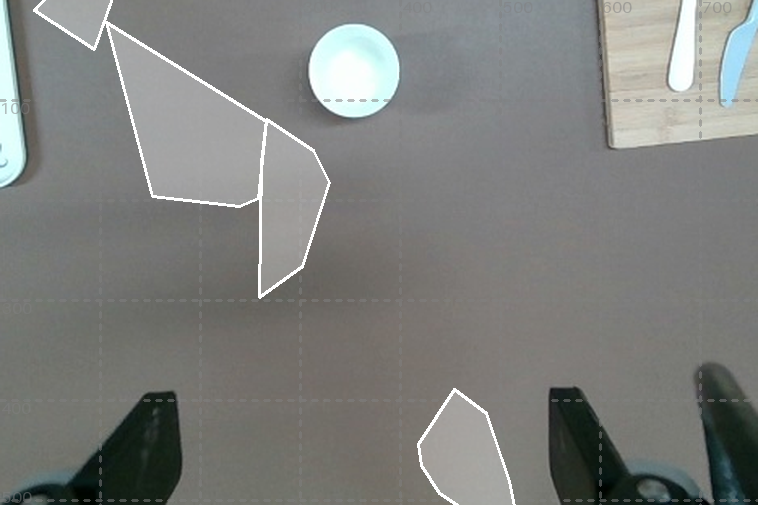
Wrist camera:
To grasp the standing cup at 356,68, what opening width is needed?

7.8 cm

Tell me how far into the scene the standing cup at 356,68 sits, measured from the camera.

55.4 cm

